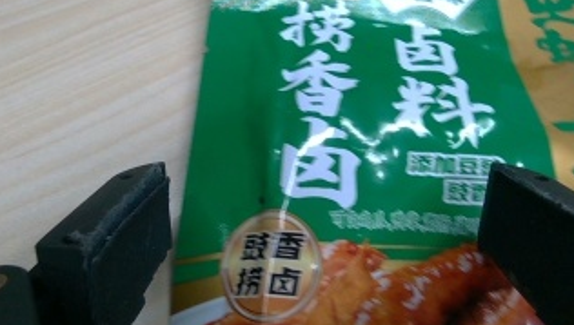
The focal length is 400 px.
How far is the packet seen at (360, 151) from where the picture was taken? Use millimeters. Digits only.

109

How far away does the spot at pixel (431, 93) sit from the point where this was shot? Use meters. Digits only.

0.120

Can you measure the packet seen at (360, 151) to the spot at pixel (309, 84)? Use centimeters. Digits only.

2.6

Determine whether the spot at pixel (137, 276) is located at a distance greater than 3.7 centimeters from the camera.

yes

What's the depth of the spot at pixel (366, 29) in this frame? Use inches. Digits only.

5.2

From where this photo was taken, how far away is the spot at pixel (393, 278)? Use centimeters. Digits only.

9.9

